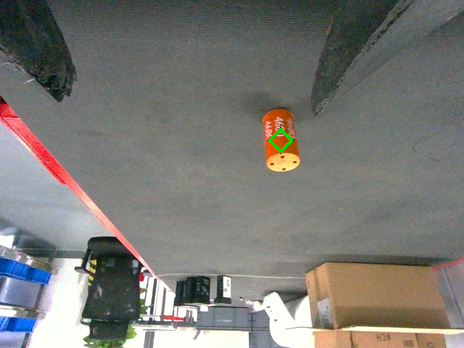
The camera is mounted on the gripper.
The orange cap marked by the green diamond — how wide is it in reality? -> 4.3 centimeters.
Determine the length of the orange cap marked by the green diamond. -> 9.1 centimeters.
